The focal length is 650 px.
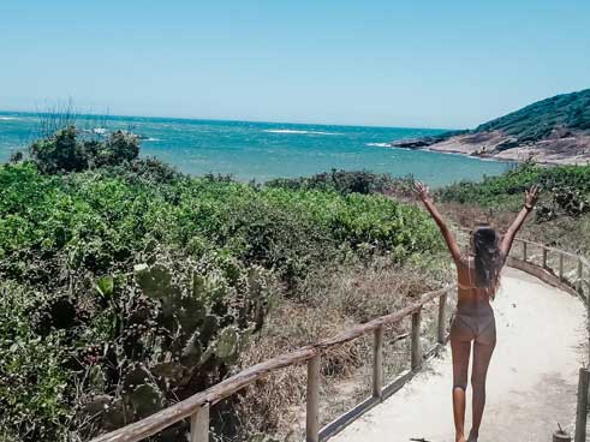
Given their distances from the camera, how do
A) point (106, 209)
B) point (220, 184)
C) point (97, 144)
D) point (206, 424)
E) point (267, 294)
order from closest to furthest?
point (206, 424) → point (267, 294) → point (106, 209) → point (220, 184) → point (97, 144)

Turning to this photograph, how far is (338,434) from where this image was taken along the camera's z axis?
5.97 metres

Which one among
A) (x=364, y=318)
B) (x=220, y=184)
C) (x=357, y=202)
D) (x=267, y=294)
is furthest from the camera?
(x=220, y=184)

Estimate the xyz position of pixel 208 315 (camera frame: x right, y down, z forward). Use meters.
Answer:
(-0.80, 0.88, 6.17)

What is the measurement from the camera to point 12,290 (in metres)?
6.08

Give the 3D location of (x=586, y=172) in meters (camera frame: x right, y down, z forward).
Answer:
(13.67, -2.27, 29.84)

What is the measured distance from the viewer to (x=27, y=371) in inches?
197

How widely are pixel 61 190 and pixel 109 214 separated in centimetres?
556

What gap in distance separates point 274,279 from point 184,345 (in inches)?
131

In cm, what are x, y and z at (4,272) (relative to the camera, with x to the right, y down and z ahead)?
(-310, 54, 721)

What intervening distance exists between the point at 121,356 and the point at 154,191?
11912mm

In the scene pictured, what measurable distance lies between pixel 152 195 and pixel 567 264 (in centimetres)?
1027

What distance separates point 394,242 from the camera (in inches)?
548

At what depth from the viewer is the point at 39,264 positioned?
7619 millimetres

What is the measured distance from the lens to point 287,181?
26861mm

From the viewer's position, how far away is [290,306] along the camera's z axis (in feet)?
32.0

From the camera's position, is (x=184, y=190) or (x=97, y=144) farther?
(x=97, y=144)

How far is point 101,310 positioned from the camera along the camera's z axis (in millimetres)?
6649

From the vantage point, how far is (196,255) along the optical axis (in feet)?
31.3

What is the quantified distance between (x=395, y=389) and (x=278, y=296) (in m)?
2.76

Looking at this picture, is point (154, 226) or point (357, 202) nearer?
point (154, 226)

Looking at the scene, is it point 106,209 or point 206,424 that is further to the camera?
point 106,209

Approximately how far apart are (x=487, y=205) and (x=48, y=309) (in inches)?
965
